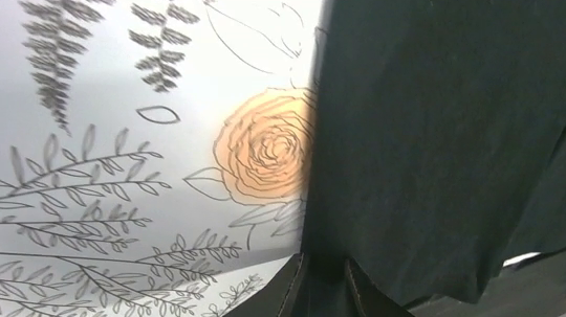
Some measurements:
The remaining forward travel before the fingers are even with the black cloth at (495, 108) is 4.4 cm.
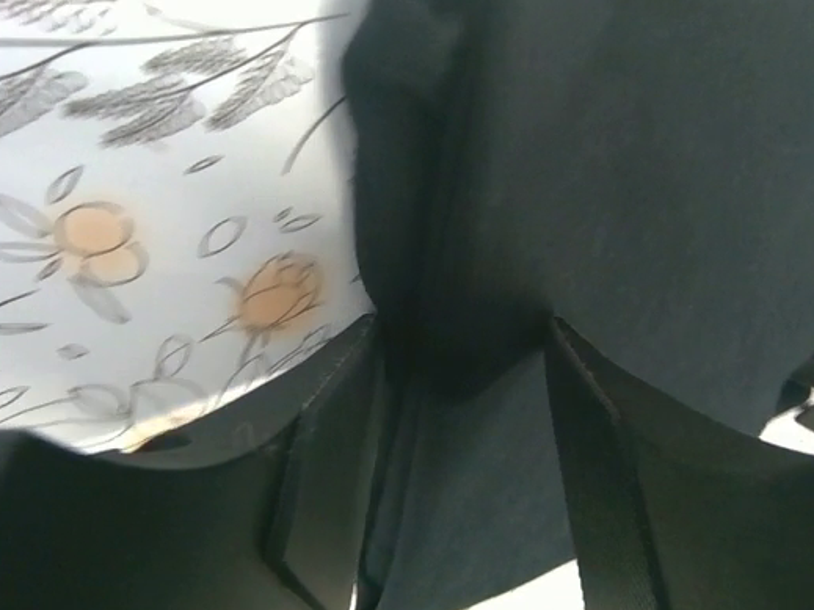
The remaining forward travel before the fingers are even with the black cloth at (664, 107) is 3.5 cm.
